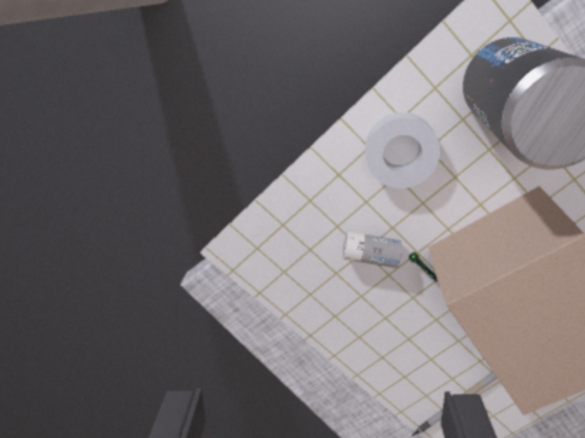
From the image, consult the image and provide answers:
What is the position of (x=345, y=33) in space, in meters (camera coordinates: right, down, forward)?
(0.113, -0.397, 1.098)

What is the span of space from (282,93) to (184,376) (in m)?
0.909

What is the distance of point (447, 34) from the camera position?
39.2 centimetres

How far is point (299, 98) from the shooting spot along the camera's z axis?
1166 mm

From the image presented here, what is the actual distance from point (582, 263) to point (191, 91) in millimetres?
987

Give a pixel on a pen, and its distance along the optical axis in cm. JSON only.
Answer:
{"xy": [436, 415], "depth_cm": 54.9}

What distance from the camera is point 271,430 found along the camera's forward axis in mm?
1617

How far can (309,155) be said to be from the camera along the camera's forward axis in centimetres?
44.3

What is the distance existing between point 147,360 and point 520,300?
1.359 metres

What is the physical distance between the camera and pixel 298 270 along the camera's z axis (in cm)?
49.3

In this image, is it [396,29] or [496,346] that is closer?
[496,346]

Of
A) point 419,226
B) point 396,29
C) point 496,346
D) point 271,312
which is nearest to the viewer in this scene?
point 496,346

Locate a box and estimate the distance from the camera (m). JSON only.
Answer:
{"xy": [537, 302], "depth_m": 0.376}

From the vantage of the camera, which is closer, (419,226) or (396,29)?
(419,226)

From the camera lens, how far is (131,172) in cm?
128.2

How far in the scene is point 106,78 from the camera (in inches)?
46.78

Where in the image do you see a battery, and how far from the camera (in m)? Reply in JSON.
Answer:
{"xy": [372, 249], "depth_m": 0.449}

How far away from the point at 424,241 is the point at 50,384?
152.9 cm

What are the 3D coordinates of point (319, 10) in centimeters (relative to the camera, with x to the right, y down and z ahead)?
(5.7, -43.9, 108.4)

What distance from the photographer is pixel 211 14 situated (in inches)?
43.63

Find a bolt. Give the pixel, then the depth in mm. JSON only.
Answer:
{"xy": [422, 265], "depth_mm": 470}

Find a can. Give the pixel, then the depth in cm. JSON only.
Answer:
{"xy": [541, 101], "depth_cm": 28.9}
